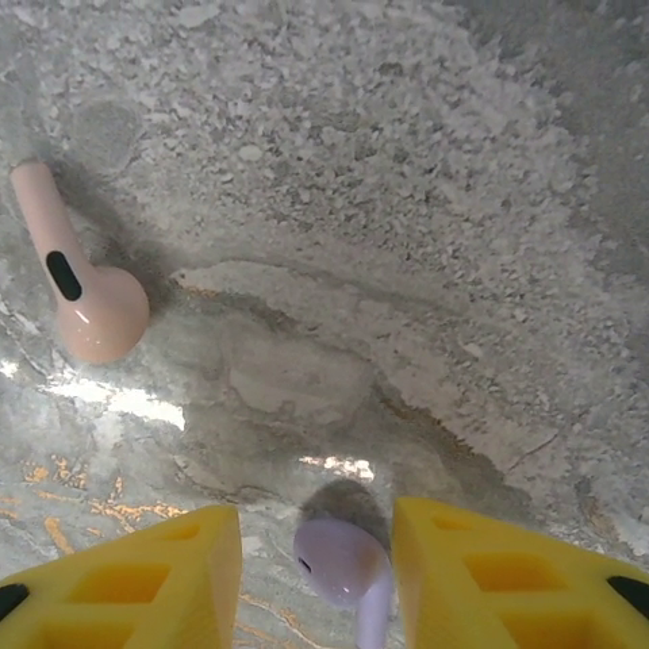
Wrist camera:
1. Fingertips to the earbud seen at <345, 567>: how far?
Estimated at 0.4 in.
